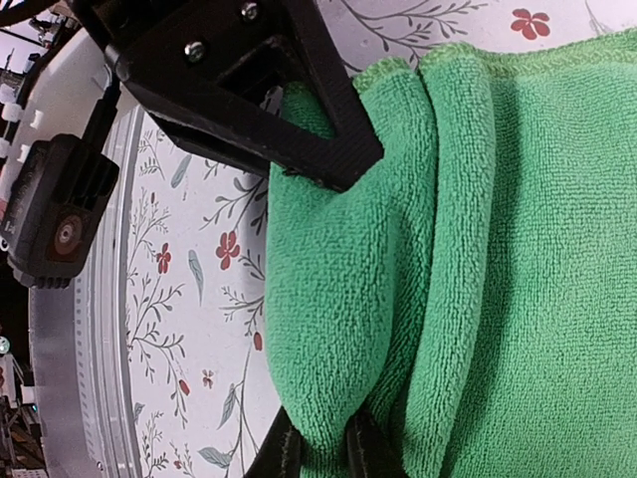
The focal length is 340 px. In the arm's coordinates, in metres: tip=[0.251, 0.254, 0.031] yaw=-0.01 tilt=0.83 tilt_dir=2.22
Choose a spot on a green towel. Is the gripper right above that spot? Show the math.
Green towel: pixel (456, 293)
Going straight down, the gripper lands at: (324, 410)
Error right in the image ≈ 0.039 m
Error up in the image ≈ 0.034 m
Image right, in the arm's axes = (cos(yaw), sin(yaw)) = (cos(-0.01), sin(-0.01)) = (1.000, -0.010)
Image up, in the arm's axes = (-sin(yaw), cos(yaw)) = (0.010, 1.000)
Move = error right × image right + error up × image up = 0.039 × (1.000, -0.010) + 0.034 × (0.010, 1.000) = (0.039, 0.034) m
Target = tip + move = (0.251, 0.254) + (0.039, 0.034) = (0.290, 0.288) m
Length of the move = √(0.039² + 0.034²) = 0.052 m
Lined up (within 0.02 m)? 0.052 ≥ 0.02, so no
